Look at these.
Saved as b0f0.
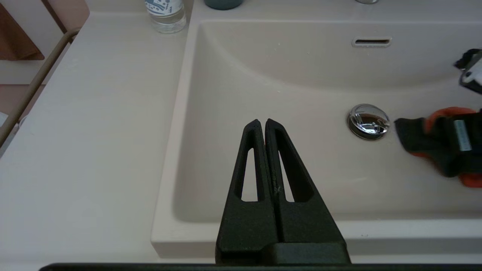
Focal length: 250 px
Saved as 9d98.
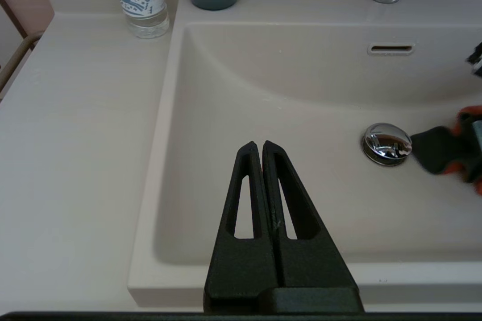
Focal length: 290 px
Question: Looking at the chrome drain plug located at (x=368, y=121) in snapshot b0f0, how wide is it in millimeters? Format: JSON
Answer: {"answer_mm": 71}

